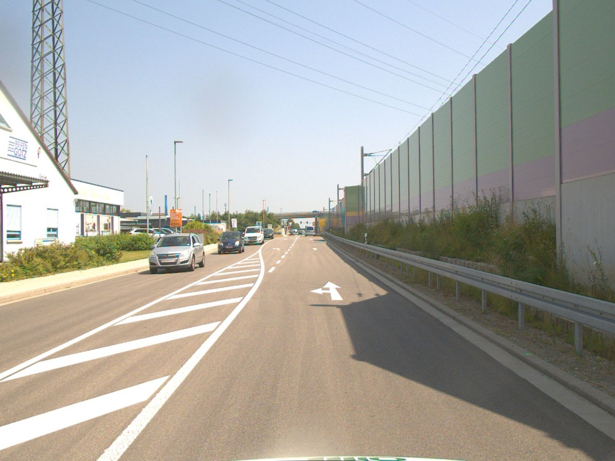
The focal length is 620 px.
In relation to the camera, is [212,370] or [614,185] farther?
[614,185]

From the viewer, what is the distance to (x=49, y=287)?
1796cm

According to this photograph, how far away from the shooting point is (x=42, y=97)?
4632 centimetres

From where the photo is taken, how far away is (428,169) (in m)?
31.5

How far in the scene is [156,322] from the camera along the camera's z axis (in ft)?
34.9

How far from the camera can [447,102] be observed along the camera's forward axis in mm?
26867

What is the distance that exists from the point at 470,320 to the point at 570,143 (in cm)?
392

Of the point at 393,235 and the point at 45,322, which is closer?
the point at 45,322

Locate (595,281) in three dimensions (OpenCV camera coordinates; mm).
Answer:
(4923, 825, 10492)

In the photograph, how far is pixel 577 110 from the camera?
1120 centimetres

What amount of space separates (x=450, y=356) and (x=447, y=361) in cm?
38

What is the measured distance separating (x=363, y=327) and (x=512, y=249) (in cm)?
584

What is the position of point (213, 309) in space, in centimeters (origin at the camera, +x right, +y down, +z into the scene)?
(-178, 143, 1180)

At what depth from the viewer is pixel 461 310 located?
38.0 feet

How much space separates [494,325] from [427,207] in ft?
74.1

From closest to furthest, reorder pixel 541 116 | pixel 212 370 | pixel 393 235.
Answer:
pixel 212 370 → pixel 541 116 → pixel 393 235

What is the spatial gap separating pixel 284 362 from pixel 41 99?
44927 mm

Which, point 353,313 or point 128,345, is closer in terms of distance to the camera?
point 128,345

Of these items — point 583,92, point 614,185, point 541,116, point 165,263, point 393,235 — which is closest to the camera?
point 614,185

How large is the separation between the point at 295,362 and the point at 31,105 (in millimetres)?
46480

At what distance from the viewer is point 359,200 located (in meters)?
76.0

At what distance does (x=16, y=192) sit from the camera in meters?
33.1

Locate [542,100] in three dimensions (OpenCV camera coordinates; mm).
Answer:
(6287, -3328, 16427)
